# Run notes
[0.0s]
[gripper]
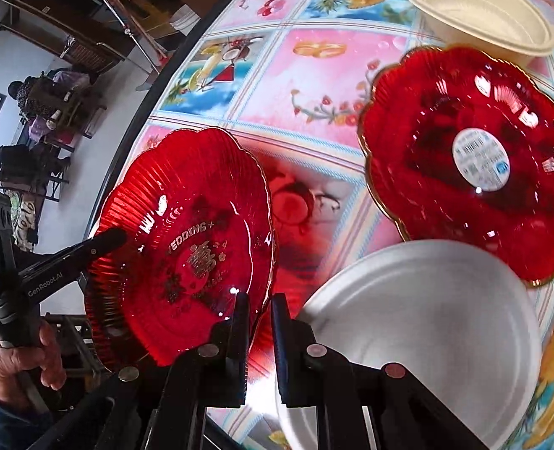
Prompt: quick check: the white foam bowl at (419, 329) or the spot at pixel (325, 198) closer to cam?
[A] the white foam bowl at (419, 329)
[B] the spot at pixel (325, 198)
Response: [A] the white foam bowl at (419, 329)

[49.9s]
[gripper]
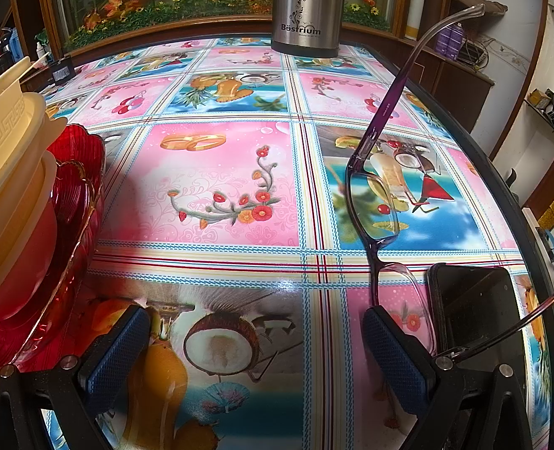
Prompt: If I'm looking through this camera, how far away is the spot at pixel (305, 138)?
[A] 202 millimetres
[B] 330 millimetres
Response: [A] 202 millimetres

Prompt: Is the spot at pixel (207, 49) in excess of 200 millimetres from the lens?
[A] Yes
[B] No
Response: [A] Yes

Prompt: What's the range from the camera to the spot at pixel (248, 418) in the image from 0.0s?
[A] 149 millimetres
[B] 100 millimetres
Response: [A] 149 millimetres

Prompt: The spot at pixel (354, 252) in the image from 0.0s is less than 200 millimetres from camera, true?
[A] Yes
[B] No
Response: [A] Yes

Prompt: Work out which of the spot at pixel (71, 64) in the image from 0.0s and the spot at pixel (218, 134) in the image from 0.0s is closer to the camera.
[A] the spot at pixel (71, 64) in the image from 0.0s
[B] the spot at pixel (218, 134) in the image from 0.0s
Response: [B] the spot at pixel (218, 134) in the image from 0.0s

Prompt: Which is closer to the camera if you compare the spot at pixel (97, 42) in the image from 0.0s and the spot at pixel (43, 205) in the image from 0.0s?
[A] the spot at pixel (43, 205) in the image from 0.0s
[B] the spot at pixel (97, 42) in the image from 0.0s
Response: [B] the spot at pixel (97, 42) in the image from 0.0s

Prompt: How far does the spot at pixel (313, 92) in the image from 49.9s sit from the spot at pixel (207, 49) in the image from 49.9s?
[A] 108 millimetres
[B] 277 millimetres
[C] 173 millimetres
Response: [B] 277 millimetres

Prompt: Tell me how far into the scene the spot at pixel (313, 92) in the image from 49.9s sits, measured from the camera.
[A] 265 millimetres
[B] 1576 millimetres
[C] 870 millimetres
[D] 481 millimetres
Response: [A] 265 millimetres

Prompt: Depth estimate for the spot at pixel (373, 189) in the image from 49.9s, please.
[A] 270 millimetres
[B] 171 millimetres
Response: [B] 171 millimetres

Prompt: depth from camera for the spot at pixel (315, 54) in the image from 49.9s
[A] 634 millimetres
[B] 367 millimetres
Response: [B] 367 millimetres

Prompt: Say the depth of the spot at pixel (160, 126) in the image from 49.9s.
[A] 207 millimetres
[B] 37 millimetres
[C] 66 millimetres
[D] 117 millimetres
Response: [A] 207 millimetres

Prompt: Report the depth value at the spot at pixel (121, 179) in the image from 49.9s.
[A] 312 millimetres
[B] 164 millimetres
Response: [B] 164 millimetres

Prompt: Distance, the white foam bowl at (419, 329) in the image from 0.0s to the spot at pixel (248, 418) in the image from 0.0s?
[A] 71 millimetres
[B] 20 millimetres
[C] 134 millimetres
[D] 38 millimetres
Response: [C] 134 millimetres

